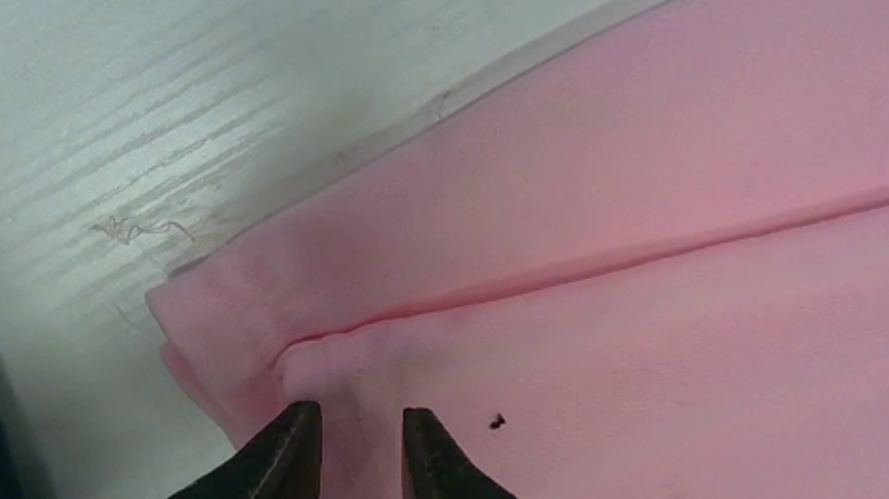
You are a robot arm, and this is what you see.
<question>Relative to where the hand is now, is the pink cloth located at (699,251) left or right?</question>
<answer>Right.</answer>
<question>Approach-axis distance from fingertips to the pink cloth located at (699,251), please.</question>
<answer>0.042 m.</answer>
